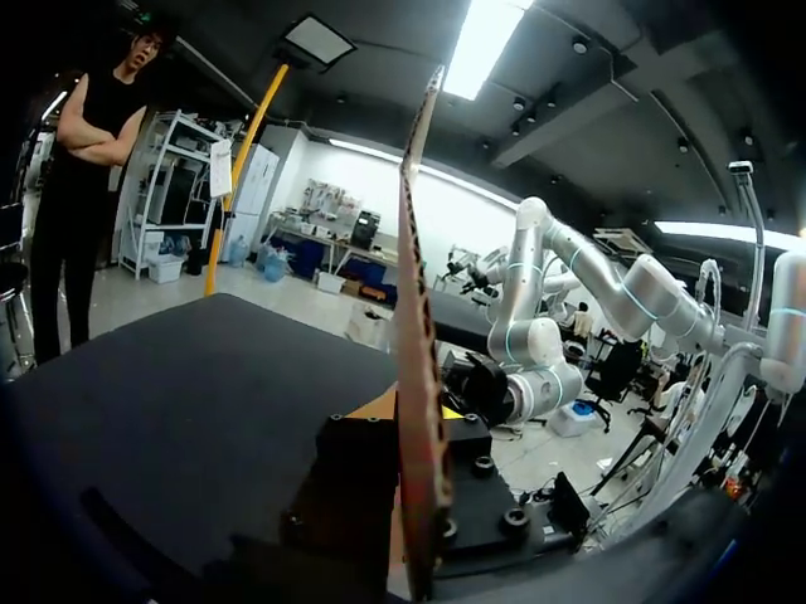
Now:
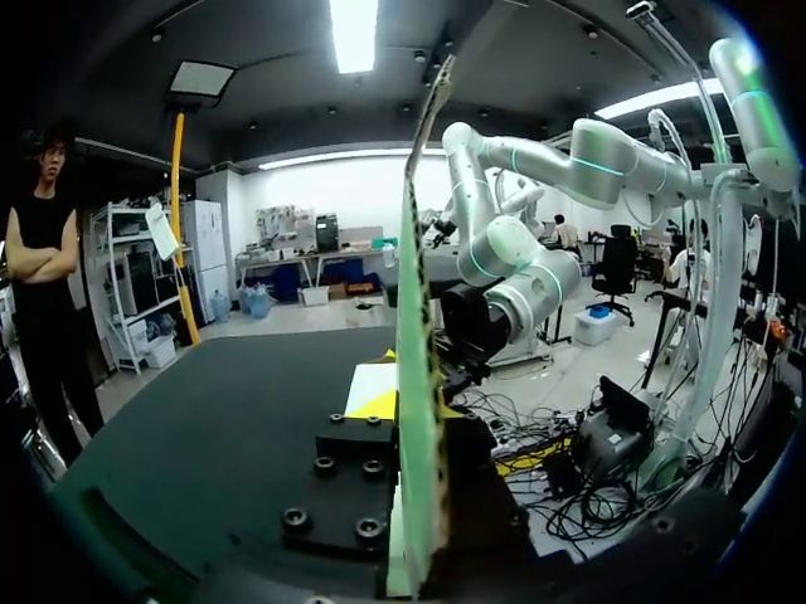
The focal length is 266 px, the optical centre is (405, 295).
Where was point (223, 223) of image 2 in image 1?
[274, 177]
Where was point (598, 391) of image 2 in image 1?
[551, 483]
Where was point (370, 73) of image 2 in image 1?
[468, 100]
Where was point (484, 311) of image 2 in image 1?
[501, 392]
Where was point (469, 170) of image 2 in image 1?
[531, 253]
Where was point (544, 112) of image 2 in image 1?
[609, 203]
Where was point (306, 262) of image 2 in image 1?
[334, 248]
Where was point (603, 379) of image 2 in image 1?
[561, 475]
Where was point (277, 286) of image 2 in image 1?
[298, 257]
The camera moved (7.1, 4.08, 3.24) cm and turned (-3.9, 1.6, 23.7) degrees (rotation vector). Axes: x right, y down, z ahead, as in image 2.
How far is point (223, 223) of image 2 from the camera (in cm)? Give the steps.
In image 1: (274, 177)
Lens distortion: too large to triangulate
Depth ~ 384.3 cm
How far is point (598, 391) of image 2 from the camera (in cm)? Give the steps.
In image 1: (551, 483)
Lens distortion: too large to triangulate
Depth ~ 132.8 cm
